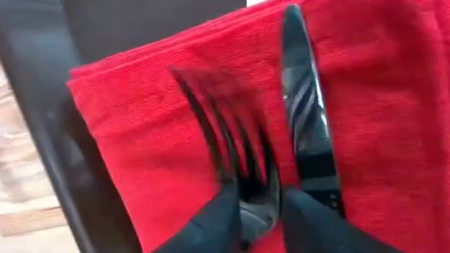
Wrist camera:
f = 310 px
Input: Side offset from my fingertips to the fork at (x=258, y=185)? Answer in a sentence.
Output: The TCP must translate sideways to align with the fork at (x=258, y=185), by 0.3 centimetres to the left.
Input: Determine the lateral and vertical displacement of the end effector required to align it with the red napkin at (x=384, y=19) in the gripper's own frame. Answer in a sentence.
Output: Centering the claw on the red napkin at (x=384, y=19) means moving it 2.7 centimetres to the right and 5.9 centimetres up.
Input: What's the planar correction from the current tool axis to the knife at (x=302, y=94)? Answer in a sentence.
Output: Getting the TCP in line with the knife at (x=302, y=94) takes 0.9 centimetres to the right and 3.9 centimetres up.
